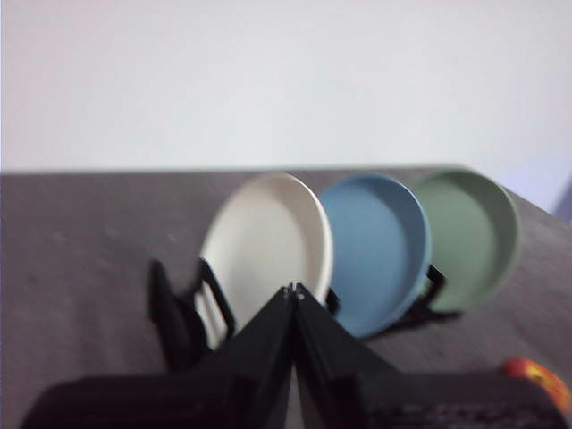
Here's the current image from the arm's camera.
Question: Which one is farther, camera-wise: the surface at [180, 345] or the surface at [281, 46]?
Answer: the surface at [281, 46]

Question: Which one is farther, camera-wise: the surface at [140, 259] or the surface at [180, 100]?
Answer: the surface at [180, 100]

Question: Which one is farther, camera-wise: the surface at [409, 357] or the surface at [531, 23]?
Answer: the surface at [531, 23]

Question: What's the z-distance of the surface at [325, 316] from the camera?
Answer: 10.4 centimeters

